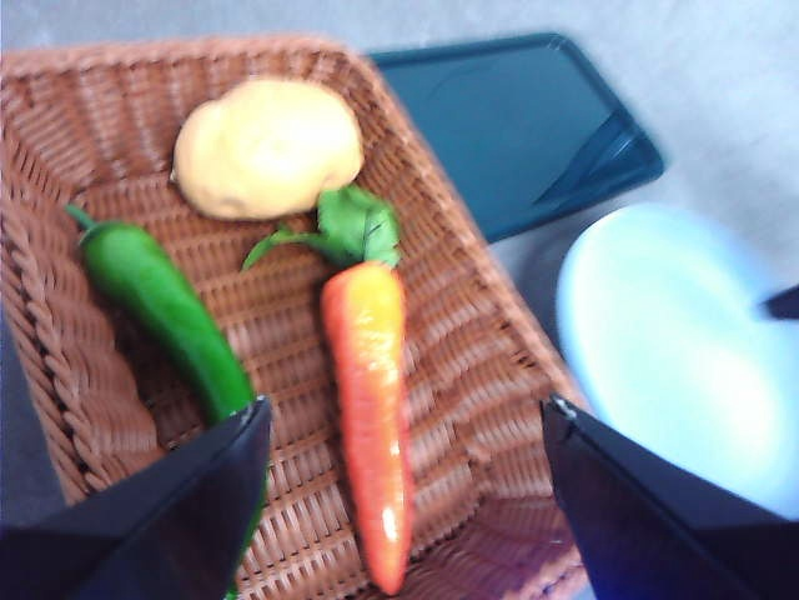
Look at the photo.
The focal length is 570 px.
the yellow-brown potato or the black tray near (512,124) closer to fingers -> the yellow-brown potato
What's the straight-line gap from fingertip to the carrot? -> 5 in
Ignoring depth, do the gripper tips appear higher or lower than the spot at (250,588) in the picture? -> higher
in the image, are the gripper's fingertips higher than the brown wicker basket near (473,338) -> no
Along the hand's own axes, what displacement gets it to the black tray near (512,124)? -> 3 in to the right, 2 in up and 14 in forward
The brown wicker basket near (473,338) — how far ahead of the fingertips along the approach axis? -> 6 in
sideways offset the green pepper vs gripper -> 4 in to the left
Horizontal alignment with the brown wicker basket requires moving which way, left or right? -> right
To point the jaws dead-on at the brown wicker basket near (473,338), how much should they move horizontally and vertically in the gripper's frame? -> 1 in to the right and 2 in down
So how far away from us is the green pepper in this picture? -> 9 in
